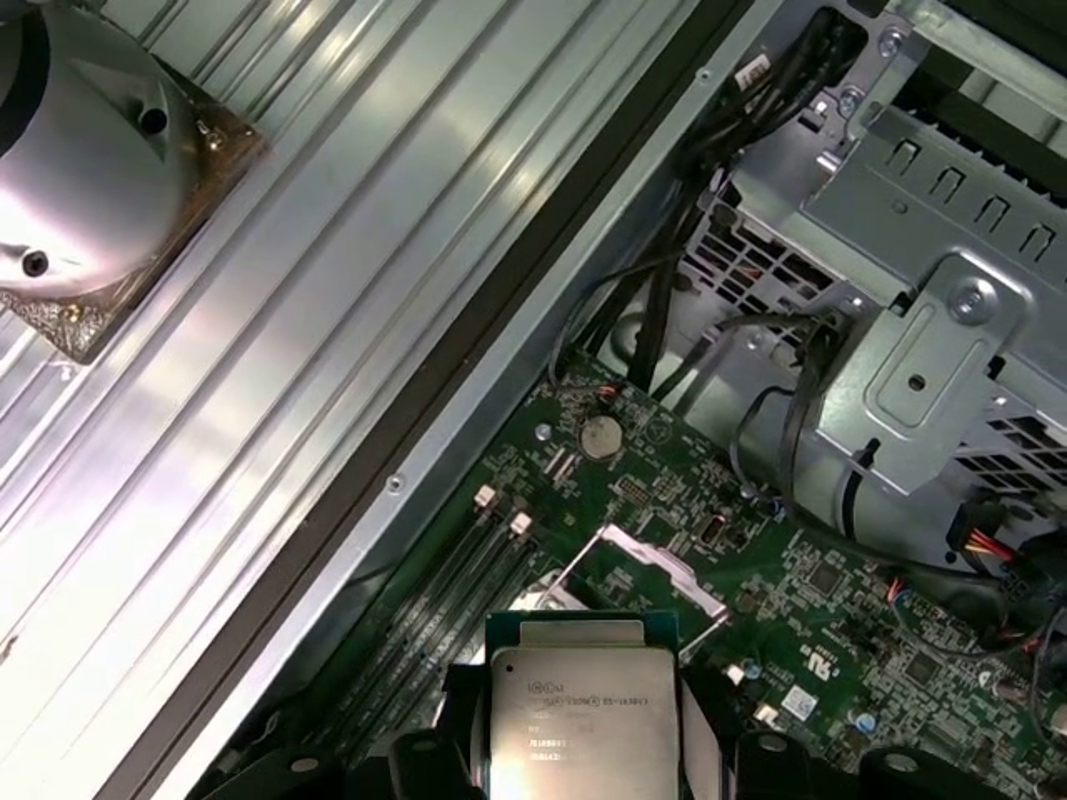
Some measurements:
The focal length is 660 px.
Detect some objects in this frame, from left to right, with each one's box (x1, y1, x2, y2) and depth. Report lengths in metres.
- green motherboard: [308, 362, 1062, 798]; 0.315 m
- black cable: [627, 183, 704, 392]; 0.332 m
- black cable: [652, 313, 814, 402]; 0.335 m
- black cable: [729, 385, 794, 500]; 0.320 m
- black cable: [779, 327, 837, 517]; 0.252 m
- black cable: [792, 510, 1002, 590]; 0.300 m
- silver metal bracket: [802, 108, 1067, 427]; 0.240 m
- silver metal bracket: [817, 255, 1027, 493]; 0.234 m
- black cable: [840, 440, 879, 540]; 0.231 m
- black cable: [890, 598, 1049, 662]; 0.290 m
- black cable: [1027, 607, 1067, 753]; 0.283 m

